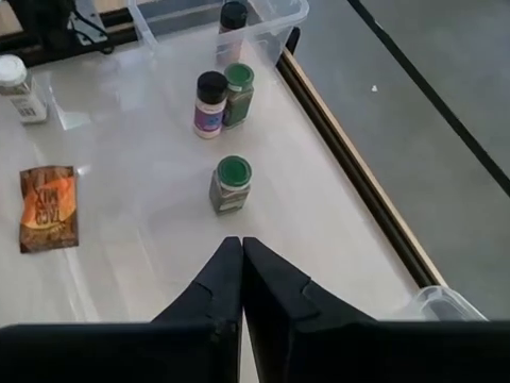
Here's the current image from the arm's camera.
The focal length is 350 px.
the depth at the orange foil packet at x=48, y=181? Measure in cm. 51.3 cm
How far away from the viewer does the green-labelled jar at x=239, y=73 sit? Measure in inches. 20.1 in
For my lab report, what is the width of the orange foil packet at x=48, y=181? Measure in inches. 2.8 in
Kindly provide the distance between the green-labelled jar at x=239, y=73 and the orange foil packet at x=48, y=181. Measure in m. 0.326 m
